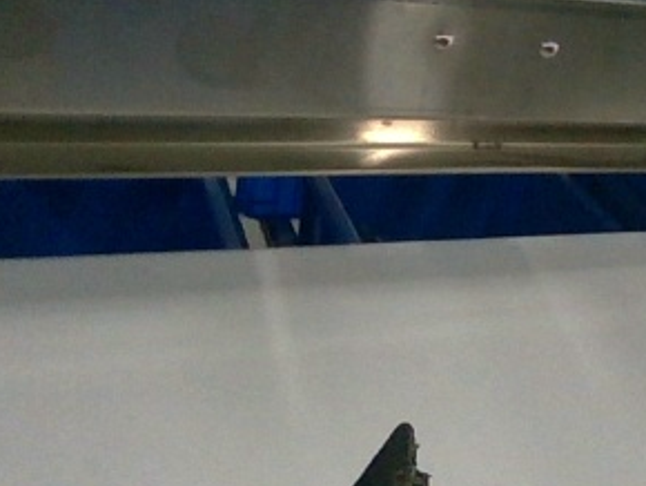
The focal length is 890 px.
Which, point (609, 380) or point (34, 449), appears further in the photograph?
point (609, 380)

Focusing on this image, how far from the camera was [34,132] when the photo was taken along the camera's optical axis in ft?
1.33

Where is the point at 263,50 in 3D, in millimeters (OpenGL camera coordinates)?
(-24, 83, -394)

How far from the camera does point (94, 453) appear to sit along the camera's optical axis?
0.40 m

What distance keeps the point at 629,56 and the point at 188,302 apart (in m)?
0.26

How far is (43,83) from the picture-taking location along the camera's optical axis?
385 mm

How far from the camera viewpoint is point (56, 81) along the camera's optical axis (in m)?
0.39

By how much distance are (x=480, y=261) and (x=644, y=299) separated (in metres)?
0.10

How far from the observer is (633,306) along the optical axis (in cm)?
52.4

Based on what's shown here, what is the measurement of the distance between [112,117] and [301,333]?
0.14 metres

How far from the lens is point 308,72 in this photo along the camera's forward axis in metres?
0.41

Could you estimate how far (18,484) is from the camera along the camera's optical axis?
1.256 feet

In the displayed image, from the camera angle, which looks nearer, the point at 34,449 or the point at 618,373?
the point at 34,449

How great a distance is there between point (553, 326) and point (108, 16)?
0.28 m

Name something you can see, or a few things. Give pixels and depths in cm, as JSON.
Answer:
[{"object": "white table", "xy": [404, 366], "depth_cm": 45.7}, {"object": "steel rail", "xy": [404, 52], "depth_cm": 41.0}]

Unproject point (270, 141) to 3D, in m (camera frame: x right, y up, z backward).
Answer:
(-0.024, 0.049, -0.433)

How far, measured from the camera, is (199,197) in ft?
3.21
